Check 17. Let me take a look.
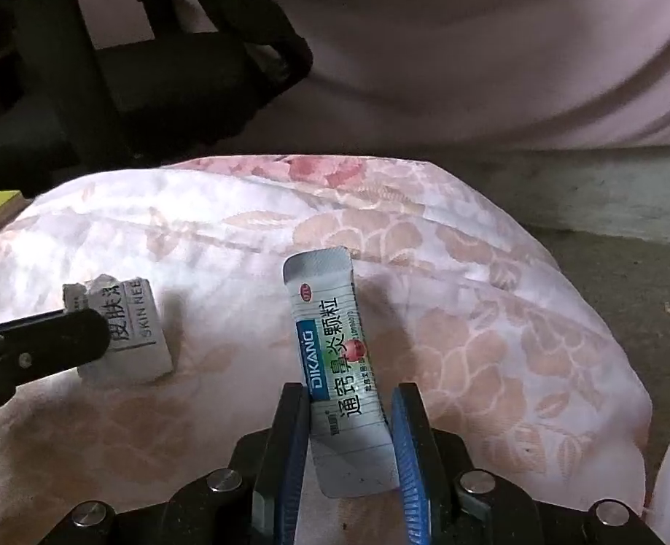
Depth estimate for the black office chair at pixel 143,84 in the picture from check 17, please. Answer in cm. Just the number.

48.5

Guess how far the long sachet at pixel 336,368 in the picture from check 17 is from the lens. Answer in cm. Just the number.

13.2

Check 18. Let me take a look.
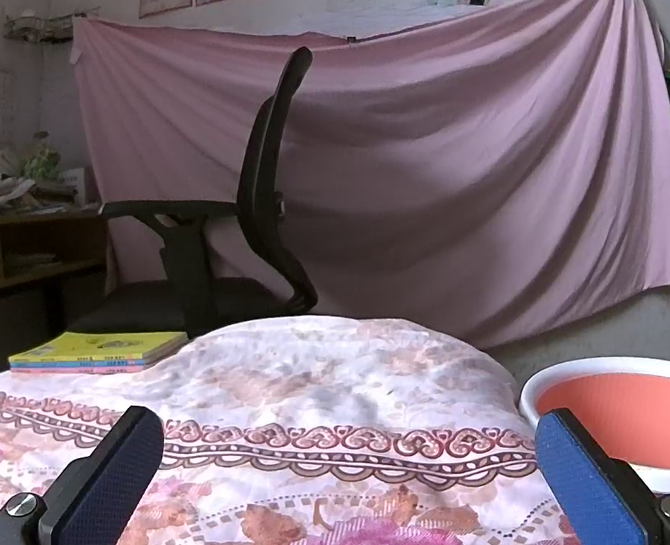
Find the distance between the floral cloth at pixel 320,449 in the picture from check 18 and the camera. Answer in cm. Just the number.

26.4

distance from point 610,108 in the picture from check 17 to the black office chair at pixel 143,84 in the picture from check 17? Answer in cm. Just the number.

87.2

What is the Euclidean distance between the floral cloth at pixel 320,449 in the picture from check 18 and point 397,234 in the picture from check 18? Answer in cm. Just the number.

99.1

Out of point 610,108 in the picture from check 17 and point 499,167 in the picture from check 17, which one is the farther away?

point 499,167 in the picture from check 17

